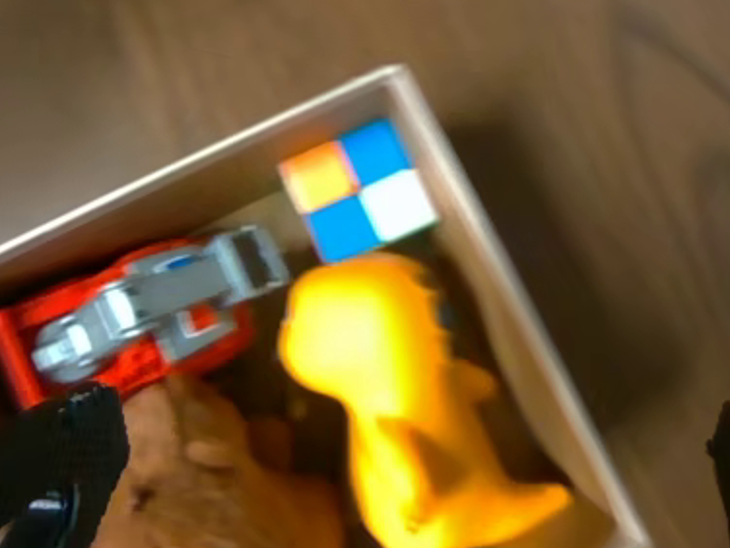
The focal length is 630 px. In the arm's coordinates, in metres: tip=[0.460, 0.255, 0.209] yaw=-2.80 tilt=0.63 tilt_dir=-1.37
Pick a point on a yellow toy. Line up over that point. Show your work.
Yellow toy: at (365, 344)
Where the gripper would land: (375, 378)
Error right in the image ≈ -0.003 m
Error up in the image ≈ 0.012 m
Image right, in the arm's axes = (cos(yaw), sin(yaw)) = (cos(-2.80), sin(-2.80)) = (-0.942, -0.335)
Image up, in the arm's axes = (-sin(yaw), cos(yaw)) = (0.335, -0.942)
Move = error right × image right + error up × image up = -0.003 × (-0.942, -0.335) + 0.012 × (0.335, -0.942) = (0.007, -0.010) m
Target = tip + move = (0.460, 0.255) + (0.007, -0.010) = (0.467, 0.245) m
Distance to move = √(0.007² + (-0.010)²) = 0.012 m
Lined up before moving (within 0.02 m)? 0.012 < 0.02, so yes
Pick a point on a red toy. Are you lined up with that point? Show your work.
Red toy: at (136, 366)
Where the gripper would land: (375, 378)
Error right in the image ≈ -0.086 m
Error up in the image ≈ 0.003 m
Image right, in the arm's axes = (cos(yaw), sin(yaw)) = (cos(-2.80), sin(-2.80)) = (-0.942, -0.335)
Image up, in the arm's axes = (-sin(yaw), cos(yaw)) = (0.335, -0.942)
Move = error right × image right + error up × image up = -0.086 × (-0.942, -0.335) + 0.003 × (0.335, -0.942) = (0.082, 0.026) m
Target = tip + move = (0.460, 0.255) + (0.082, 0.026) = (0.542, 0.281) m
Distance to move = √(0.082² + 0.026²) = 0.086 m
Lined up (within 0.02 m)? 0.086 ≥ 0.02, so no
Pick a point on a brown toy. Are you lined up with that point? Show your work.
Brown toy: at (206, 506)
Where the gripper would land: (375, 378)
Error right in the image ≈ -0.055 m
Error up in the image ≈ -0.041 m
Image right, in the arm's axes = (cos(yaw), sin(yaw)) = (cos(-2.80), sin(-2.80)) = (-0.942, -0.335)
Image up, in the arm's axes = (-sin(yaw), cos(yaw)) = (0.335, -0.942)
Move = error right × image right + error up × image up = -0.055 × (-0.942, -0.335) + (-0.041) × (0.335, -0.942) = (0.038, 0.057) m
Target = tip + move = (0.460, 0.255) + (0.038, 0.057) = (0.498, 0.312) m
Distance to move = √(0.038² + 0.057²) = 0.069 m
Lined up (within 0.02 m)? 0.069 ≥ 0.02, so no
